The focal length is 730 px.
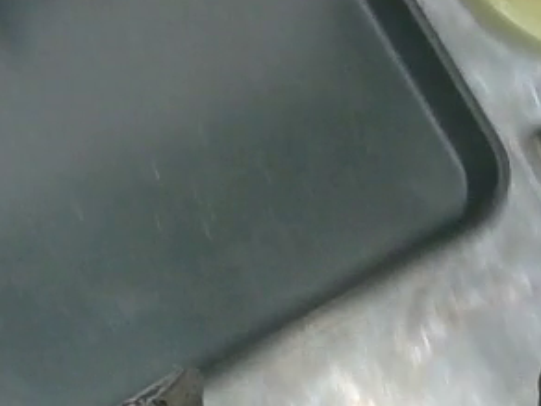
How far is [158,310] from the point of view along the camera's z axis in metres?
0.347

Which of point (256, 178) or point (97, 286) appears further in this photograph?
point (256, 178)

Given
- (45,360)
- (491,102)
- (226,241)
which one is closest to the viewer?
(45,360)

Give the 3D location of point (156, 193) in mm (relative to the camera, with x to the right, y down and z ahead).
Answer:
(-53, -3, 363)

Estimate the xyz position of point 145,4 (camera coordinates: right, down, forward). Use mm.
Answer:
(-61, -98, 391)

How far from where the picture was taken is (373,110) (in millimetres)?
387

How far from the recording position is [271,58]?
0.390m

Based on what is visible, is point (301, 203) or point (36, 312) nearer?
point (36, 312)

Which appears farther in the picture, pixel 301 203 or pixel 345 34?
pixel 345 34

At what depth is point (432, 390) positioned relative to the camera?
0.348 m

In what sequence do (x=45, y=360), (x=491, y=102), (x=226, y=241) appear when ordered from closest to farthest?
(x=45, y=360)
(x=226, y=241)
(x=491, y=102)

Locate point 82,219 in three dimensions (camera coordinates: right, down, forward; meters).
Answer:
(-0.086, 0.009, 0.356)

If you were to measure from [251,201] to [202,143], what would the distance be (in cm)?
3.7

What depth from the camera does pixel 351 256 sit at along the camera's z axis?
1.191ft

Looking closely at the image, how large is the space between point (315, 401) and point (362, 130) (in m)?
0.141

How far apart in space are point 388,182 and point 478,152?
0.050 meters

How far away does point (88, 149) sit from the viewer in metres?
0.366

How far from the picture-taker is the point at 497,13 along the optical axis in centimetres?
39.9

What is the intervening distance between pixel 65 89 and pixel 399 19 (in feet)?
0.566

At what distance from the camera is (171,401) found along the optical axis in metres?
0.130

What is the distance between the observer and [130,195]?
36.1cm

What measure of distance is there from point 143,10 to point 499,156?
0.636ft

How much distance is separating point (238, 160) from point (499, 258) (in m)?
0.144
